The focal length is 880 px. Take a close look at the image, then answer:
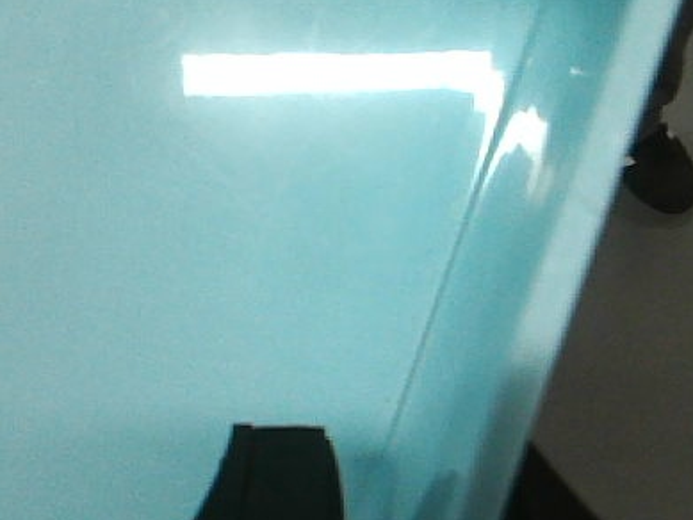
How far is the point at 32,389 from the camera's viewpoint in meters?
0.178

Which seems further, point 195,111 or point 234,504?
point 195,111

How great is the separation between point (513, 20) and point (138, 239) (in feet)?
0.284

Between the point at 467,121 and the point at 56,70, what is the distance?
3.28 inches

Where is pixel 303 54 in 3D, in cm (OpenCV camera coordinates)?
(-0.8, -4.1, 17.5)

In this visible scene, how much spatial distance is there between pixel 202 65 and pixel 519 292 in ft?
0.307

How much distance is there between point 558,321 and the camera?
99 mm

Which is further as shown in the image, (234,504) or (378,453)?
(378,453)

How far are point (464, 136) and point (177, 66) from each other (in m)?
0.059

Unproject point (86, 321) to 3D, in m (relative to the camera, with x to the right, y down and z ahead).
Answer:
(-0.051, 0.012, 0.176)

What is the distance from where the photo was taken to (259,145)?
0.174 meters

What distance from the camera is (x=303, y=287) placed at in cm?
17.5

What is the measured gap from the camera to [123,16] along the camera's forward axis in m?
0.180

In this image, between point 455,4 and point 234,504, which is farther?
point 455,4

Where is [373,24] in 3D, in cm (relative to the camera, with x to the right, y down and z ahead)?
(0.5, -4.7, 17.7)

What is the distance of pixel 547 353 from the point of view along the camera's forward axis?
0.320 feet

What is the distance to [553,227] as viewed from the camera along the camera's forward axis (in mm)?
104

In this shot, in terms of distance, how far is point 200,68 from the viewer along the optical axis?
17.6 centimetres

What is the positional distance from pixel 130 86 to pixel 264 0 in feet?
0.104

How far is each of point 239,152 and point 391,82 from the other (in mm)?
33

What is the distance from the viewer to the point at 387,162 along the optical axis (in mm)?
175
